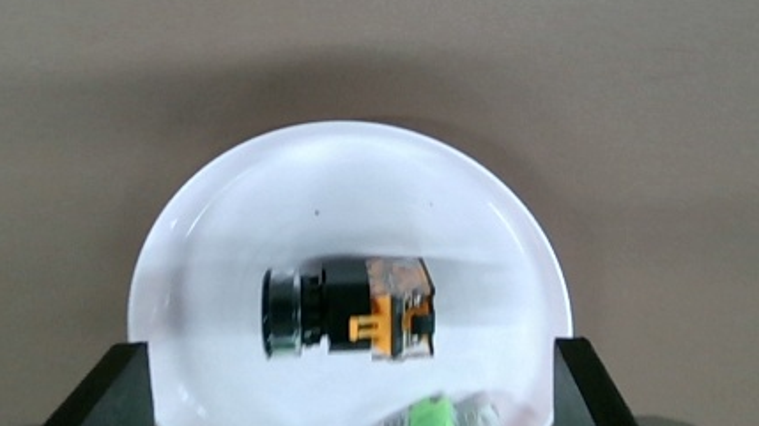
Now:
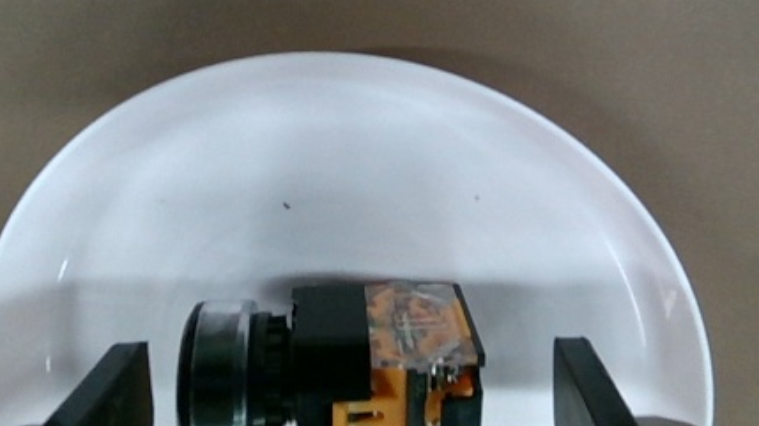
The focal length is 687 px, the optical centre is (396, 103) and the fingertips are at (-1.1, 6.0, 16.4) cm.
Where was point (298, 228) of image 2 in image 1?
[324, 226]
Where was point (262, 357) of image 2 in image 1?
[308, 297]
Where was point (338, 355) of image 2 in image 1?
[351, 292]
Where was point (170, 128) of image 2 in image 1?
[246, 169]
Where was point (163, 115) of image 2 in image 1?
[245, 160]
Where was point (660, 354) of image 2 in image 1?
[545, 298]
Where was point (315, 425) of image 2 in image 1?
[339, 332]
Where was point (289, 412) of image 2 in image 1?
[324, 327]
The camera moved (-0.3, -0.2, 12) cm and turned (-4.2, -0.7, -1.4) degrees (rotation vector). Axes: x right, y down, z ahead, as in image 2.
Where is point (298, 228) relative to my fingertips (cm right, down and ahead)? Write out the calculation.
In image 1: (324, 226)
Lens distortion: small
Without the rotation = (324, 226) rotated by (4.2, 0.7, 1.4) degrees = (331, 173)
Parallax in y = 173 - 228 = -55 px
Pixels from centre = 173 - 103 = 70 px
Depth = (focal length * move down - pixels from centre * move ahead) / parallax = (687 * (-0.2) - 70 * 12) / (-55) = (-137.4 - 840) / (-55) = -977.4 / (-55) = 17.8 cm
Right of the camera = (x - centre x) * depth / focal length = (298 - 396) * 17.8 / 687 = -2.5 cm
Down from the camera = (y - centre y) * depth / focal length = (228 - 103) * 17.8 / 687 = 3.2 cm
From the fingertips = (right, down, depth) - fingertips = (-2.5, 3.2, 17.8) - (-1.1, 6.0, 16.4) = (-1.4, -2.8, 1.4) cm
Between the fingers? no
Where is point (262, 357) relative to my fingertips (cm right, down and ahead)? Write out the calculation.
In image 1: (308, 297)
Lens distortion: small
Without the rotation = (308, 297) rotated by (4.2, 0.7, 1.4) degrees = (314, 241)
Parallax in y = 241 - 357 = -116 px
Pixels from centre = 241 - 103 = 138 px
Depth = (focal length * move down - pixels from centre * move ahead) / parallax = (687 * (-0.2) - 138 * 12) / (-116) = (-137.4 - 1656) / (-116) = -1793.4 / (-116) = 15.5 cm
Right of the camera = (x - centre x) * depth / focal length = (262 - 396) * 15.5 / 687 = -3.0 cm
Down from the camera = (y - centre y) * depth / focal length = (357 - 103) * 15.5 / 687 = 5.7 cm
From the fingertips = (right, down, depth) - fingertips = (-3.0, 5.7, 15.5) - (-1.1, 6.0, 16.4) = (-1.9, -0.3, -0.9) cm
Between the fingers? yes
